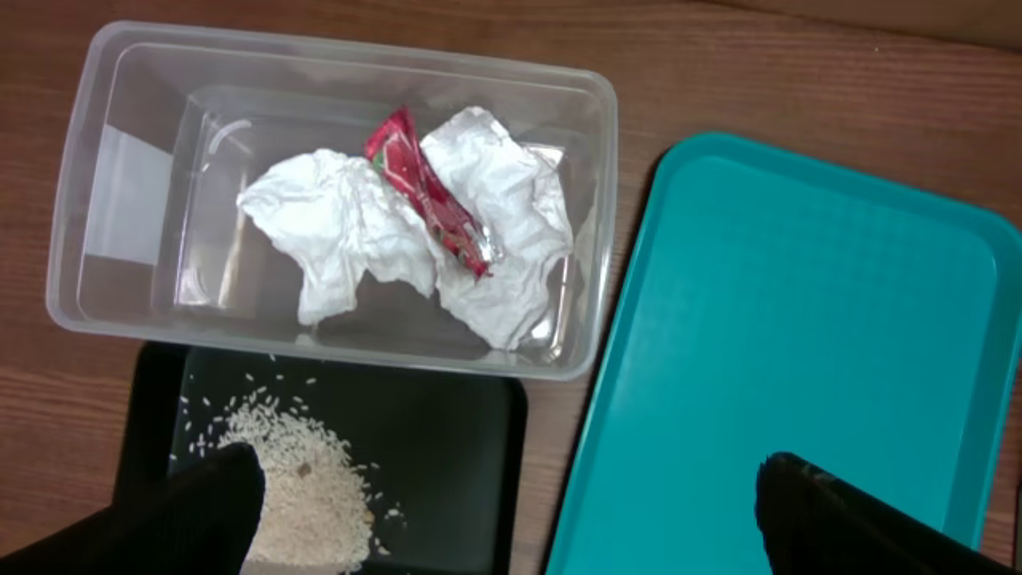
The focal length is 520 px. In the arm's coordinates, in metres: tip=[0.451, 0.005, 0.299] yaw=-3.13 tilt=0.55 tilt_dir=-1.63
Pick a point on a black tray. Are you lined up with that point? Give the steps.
Black tray: at (431, 424)
Going straight down, the gripper lands at: (494, 379)
Gap right in the image ≈ -0.045 m
Gap up in the image ≈ -0.039 m
Image right, in the arm's axes = (cos(yaw), sin(yaw)) = (cos(-3.13), sin(-3.13)) = (-1.000, -0.012)
Image up, in the arm's axes = (-sin(yaw), cos(yaw)) = (0.012, -1.000)
Move = gap right * image right + gap up * image up = -0.045 * (-1.000, -0.012) + (-0.039) * (0.012, -1.000) = (0.045, 0.040) m
Target = tip + move = (0.451, 0.005) + (0.045, 0.040) = (0.496, 0.045) m
Distance to move = sqrt(0.045^2 + 0.040^2) = 0.060 m
Lined up (within 0.02 m)? 0.060 >= 0.02, so no
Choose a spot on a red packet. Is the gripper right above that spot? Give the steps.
Red packet: at (392, 146)
Going straight down, the gripper lands at: (494, 379)
Gap right in the image ≈ -0.074 m
Gap up in the image ≈ 0.160 m
Image right, in the arm's axes = (cos(yaw), sin(yaw)) = (cos(-3.13), sin(-3.13)) = (-1.000, -0.012)
Image up, in the arm's axes = (-sin(yaw), cos(yaw)) = (0.012, -1.000)
Move = gap right * image right + gap up * image up = -0.074 * (-1.000, -0.012) + 0.160 * (0.012, -1.000) = (0.076, -0.159) m
Target = tip + move = (0.451, 0.005) + (0.076, -0.159) = (0.527, -0.154) m
Distance to move = sqrt(0.076^2 + (-0.159)^2) = 0.176 m
Lined up (within 0.02 m)? 0.176 >= 0.02, so no
